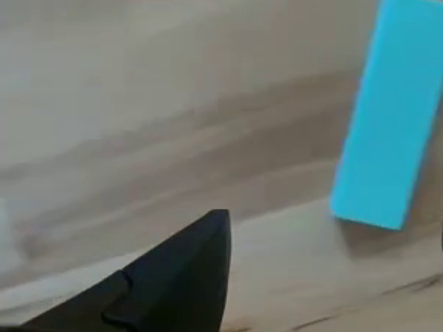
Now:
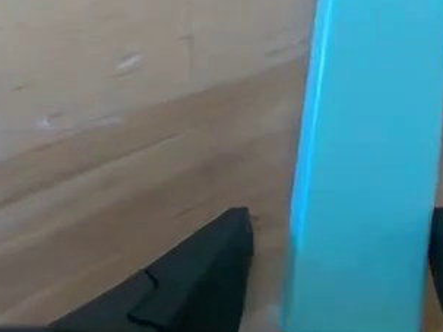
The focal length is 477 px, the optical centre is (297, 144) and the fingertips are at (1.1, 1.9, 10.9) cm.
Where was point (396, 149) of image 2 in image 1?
[405, 127]
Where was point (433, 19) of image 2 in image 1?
[439, 56]
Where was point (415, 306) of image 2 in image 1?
[403, 209]
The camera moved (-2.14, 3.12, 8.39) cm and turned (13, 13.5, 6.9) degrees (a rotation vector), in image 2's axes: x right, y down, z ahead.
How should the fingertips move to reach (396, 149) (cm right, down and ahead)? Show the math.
Same point in image 1: (405, 127)
Lens distortion: small
Corrected for the turn = (405, 127) rotated by (-13, -13.5, -6.9) degrees = (295, 230)
Disparity in x = 295 - 396 = -101 px
Pixels from centre = 295 - 297 = -2 px
Depth = (focal length * move right - pixels from centre * move ahead) / disparity = (477 * (-2.14) - (-2) * 8.39) / (-101) = (-1020.78 - (-16.78)) / (-101) = -1004 / (-101) = 9.9 cm
Right of the camera = (x - centre x) * depth / focal length = (396 - 297) * 9.9 / 477 = 2.1 cm
Down from the camera = (y - centre y) * depth / focal length = (149 - 144) * 9.9 / 477 = 0.1 cm
Offset = (right, down, depth) - fingertips = (2.1, 0.1, 9.9) - (1.1, 1.9, 10.9) = (1.0, -1.8, -1.0) cm
If I closed now, would that point be between the fingertips? no
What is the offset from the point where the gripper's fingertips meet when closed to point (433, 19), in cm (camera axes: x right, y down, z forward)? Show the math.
Same point in image 1: (439, 56)
Lens distortion: small
Corrected for the turn = (439, 56) rotated by (-13, -13.5, -6.9) degrees = (317, 158)
Disparity in y = 158 - 19 = 139 px
Pixels from centre = 158 - 144 = 14 px
Depth = (focal length * move down - pixels from centre * move ahead) / disparity = (477 * 3.12 - 14 * 8.39) / 139 = (1488.24 - 117.46) / 139 = 1370.78 / 139 = 9.9 cm
Right of the camera = (x - centre x) * depth / focal length = (433 - 297) * 9.9 / 477 = 2.8 cm
Down from the camera = (y - centre y) * depth / focal length = (19 - 144) * 9.9 / 477 = -2.6 cm
Offset = (right, down, depth) - fingertips = (2.8, -2.6, 9.9) - (1.1, 1.9, 10.9) = (1.7, -4.5, -1.0) cm
If I closed now, would that point be between the fingertips? no
